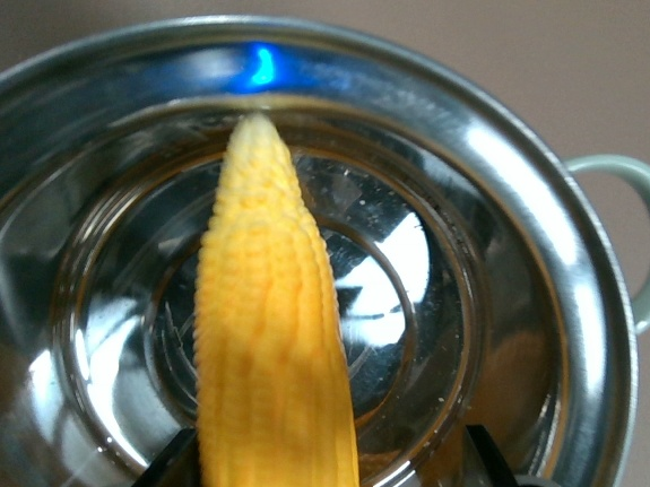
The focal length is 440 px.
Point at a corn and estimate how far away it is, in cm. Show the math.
Position in the image: (266, 340)
Edges: (194, 337), (339, 325)
Size in the image = √((339 − 194)² + (337 − 325)²) = 145 px
Real size ≈ 4.7 cm
Distance from the camera = focal length × real size / size in the image = 440 × 4.7 / 145 = 14.3 cm
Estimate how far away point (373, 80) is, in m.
0.119
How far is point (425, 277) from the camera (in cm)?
23.1
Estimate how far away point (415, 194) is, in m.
0.206
